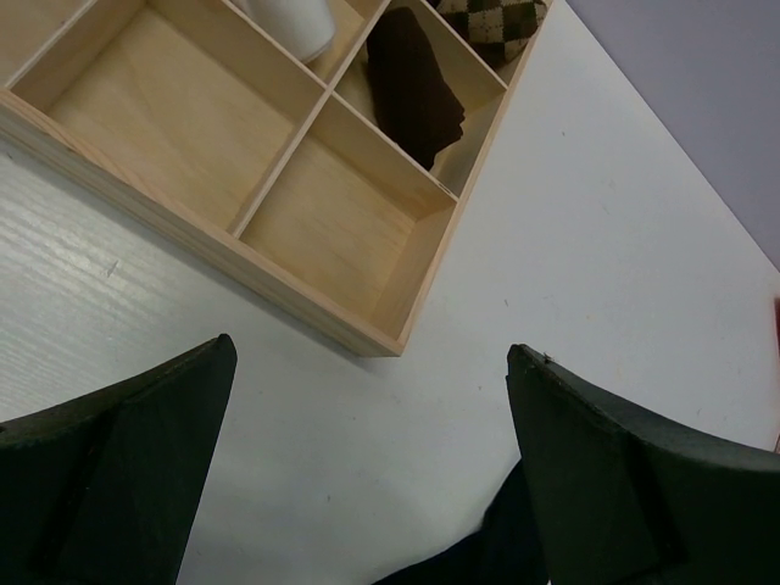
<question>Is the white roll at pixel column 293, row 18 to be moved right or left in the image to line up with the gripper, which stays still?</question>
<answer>right</answer>
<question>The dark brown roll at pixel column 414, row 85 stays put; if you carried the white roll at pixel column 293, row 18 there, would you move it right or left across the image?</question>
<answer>right</answer>
